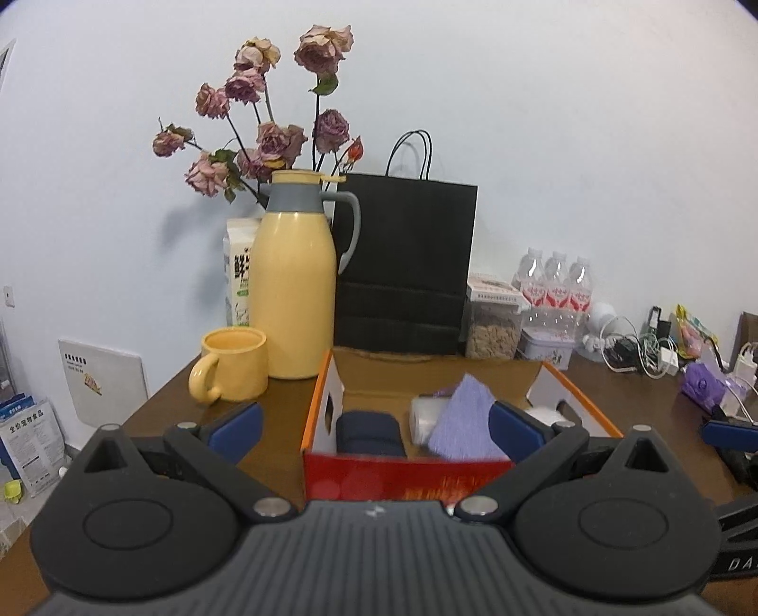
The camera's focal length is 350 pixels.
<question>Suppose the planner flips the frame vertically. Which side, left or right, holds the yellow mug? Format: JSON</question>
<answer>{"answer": "left"}</answer>
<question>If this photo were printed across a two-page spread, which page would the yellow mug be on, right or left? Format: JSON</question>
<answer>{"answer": "left"}</answer>
